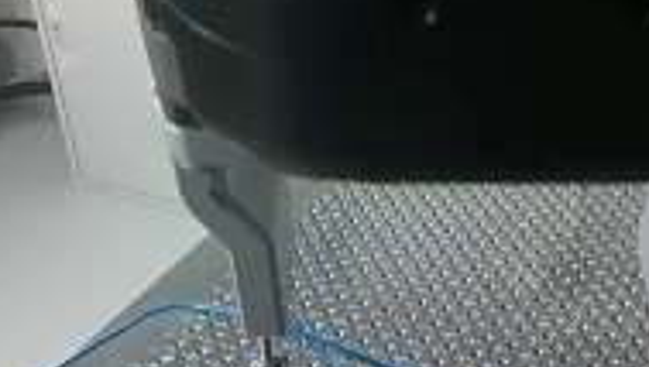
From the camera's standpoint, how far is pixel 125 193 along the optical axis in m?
2.24

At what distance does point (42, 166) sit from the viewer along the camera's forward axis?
2.38 m

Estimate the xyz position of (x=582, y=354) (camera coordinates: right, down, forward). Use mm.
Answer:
(183, 122, 725)

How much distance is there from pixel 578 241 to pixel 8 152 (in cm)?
184.1

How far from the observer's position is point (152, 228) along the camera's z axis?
2.15m

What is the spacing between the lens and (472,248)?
2.767 feet

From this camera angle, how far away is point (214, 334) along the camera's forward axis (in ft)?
2.51

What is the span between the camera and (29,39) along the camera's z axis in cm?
245.2

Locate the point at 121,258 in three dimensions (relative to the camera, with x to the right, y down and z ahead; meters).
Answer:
(-0.395, 0.149, 2.065)

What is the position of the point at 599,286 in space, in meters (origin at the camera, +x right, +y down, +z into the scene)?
(0.213, 0.079, 0.792)

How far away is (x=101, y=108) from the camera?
2.14m

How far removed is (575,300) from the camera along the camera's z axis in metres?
0.78

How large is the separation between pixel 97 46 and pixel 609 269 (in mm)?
1445

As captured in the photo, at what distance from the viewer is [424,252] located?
844 millimetres

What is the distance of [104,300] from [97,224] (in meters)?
0.26

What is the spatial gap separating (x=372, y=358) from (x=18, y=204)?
167.3 centimetres
